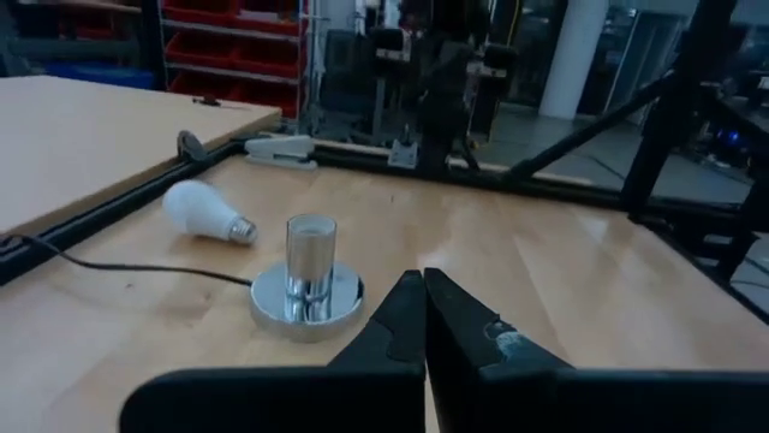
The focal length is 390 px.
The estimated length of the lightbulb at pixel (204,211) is 9.5 cm.
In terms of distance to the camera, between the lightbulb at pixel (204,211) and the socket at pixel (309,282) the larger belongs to the lightbulb.
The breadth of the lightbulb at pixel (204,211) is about 5.7 cm.
